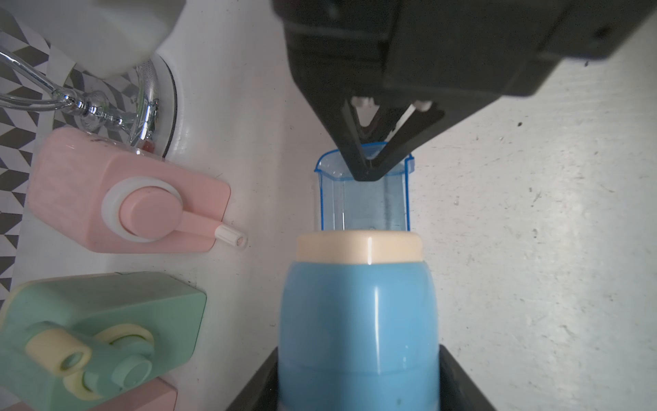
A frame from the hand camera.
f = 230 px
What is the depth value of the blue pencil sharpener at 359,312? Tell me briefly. About 0.066 metres from the camera.
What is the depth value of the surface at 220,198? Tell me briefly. About 0.179 metres from the camera.
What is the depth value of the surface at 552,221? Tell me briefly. About 0.126 metres from the camera.
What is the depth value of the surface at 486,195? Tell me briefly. About 0.135 metres from the camera.
